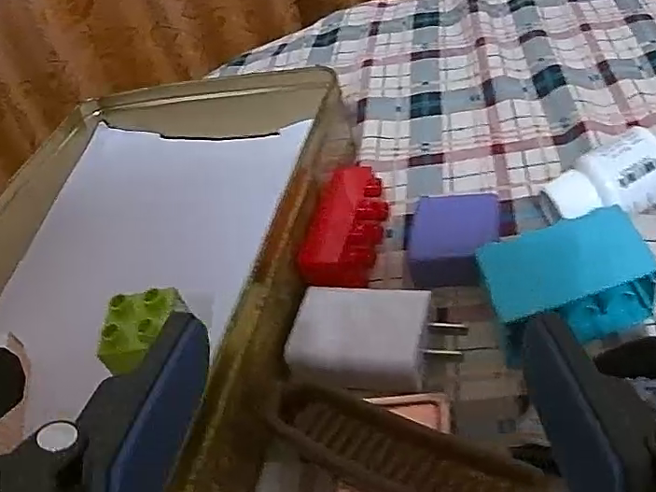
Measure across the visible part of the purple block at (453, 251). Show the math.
Real size ≈ 4.2 cm
Opposite edges: (453, 195), (453, 287)
Apparent size = 287 − 195 = 92 px
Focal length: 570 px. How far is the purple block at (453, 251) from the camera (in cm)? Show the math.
Depth = focal length × real size ÷ apparent size = 570 × 4.2 ÷ 92 = 26.0 cm
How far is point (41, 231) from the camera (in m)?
0.327
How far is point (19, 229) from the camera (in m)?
0.312
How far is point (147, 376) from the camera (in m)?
0.088
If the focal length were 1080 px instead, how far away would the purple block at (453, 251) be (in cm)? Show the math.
Depth = focal length × real size ÷ apparent size = 1080 × 4.2 ÷ 92 = 49.3 cm
